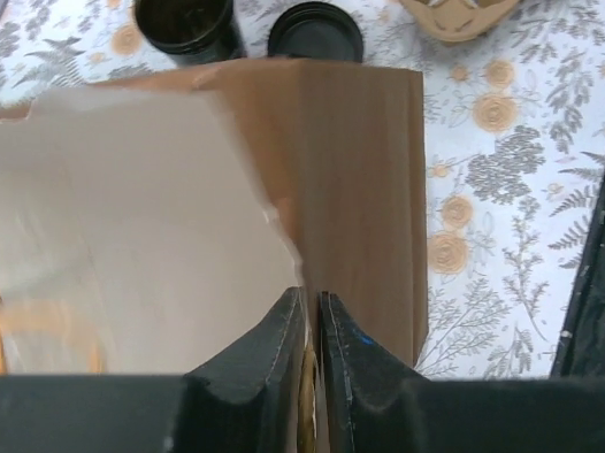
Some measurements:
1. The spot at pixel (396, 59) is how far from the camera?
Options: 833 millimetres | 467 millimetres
467 millimetres
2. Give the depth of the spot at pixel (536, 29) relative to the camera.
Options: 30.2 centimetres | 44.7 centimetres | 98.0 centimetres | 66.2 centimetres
44.7 centimetres
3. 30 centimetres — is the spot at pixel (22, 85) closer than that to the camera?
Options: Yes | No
No
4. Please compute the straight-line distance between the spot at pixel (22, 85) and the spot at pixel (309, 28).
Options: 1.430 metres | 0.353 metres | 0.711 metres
0.353 metres
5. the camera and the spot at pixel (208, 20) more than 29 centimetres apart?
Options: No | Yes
Yes
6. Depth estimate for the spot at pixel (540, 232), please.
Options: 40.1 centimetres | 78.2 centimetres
40.1 centimetres
